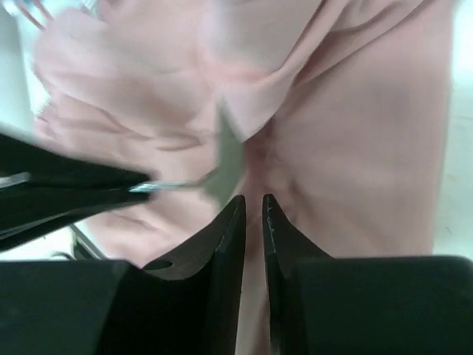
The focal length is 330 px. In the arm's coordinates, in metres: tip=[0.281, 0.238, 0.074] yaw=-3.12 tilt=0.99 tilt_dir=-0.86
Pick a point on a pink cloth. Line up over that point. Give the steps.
Pink cloth: pixel (324, 54)
Where the gripper would land: (292, 189)
Offset right in the picture ~ 0.018 m
Offset up in the picture ~ 0.066 m
Picture right, in the arm's axes = (cos(yaw), sin(yaw)) = (cos(-3.12), sin(-3.12)) = (-1.000, -0.022)
Picture up, in the arm's axes = (-sin(yaw), cos(yaw)) = (0.022, -1.000)
Move = offset right * picture right + offset up * picture up = 0.018 * (-1.000, -0.022) + 0.066 * (0.022, -1.000) = (-0.017, -0.066) m
Goal = tip + move = (0.281, 0.238) + (-0.017, -0.066) = (0.264, 0.172) m
Length of the move = sqrt((-0.017)**2 + (-0.066)**2) = 0.068 m
Already lined up (within 0.02 m)? 0.068 >= 0.02, so no
